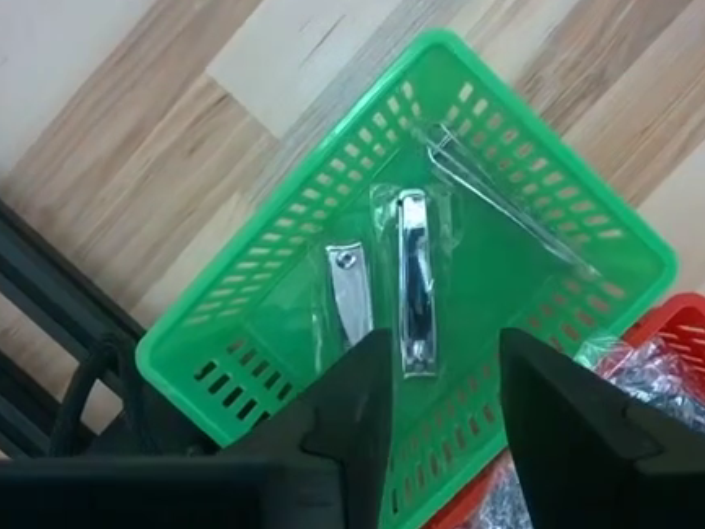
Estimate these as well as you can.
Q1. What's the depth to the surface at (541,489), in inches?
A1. 3.2

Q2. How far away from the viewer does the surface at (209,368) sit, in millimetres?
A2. 205

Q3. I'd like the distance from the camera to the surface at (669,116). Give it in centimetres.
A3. 20.5

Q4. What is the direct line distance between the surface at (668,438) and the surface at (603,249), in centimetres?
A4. 13.8

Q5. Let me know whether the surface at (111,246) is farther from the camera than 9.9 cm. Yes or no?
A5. yes

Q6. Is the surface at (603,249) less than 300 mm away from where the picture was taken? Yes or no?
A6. yes

